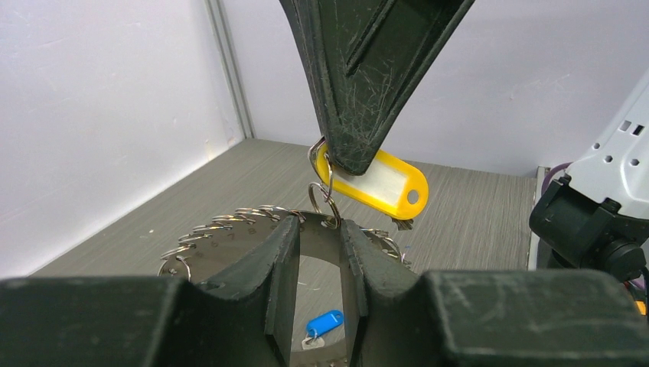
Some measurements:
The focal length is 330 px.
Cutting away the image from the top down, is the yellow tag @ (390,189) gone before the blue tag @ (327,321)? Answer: yes
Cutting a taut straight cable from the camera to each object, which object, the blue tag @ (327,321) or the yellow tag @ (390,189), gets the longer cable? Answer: the blue tag
